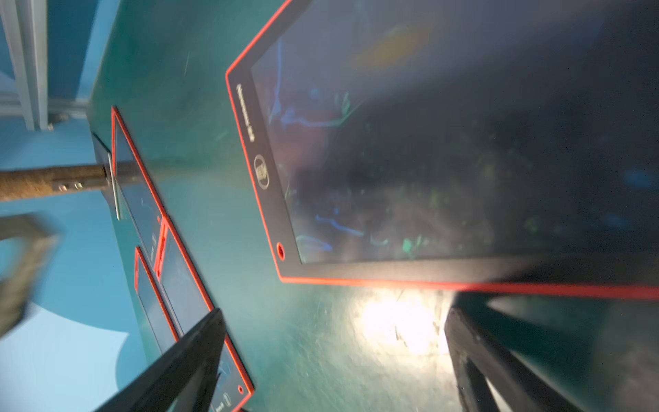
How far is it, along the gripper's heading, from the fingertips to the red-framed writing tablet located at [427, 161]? 2.7 cm
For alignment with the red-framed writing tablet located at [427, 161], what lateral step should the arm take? 3.4 cm to the right
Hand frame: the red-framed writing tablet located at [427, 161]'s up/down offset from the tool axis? 5.8 cm up
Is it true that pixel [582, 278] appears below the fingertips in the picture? no
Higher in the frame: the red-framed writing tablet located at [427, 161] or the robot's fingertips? the red-framed writing tablet located at [427, 161]
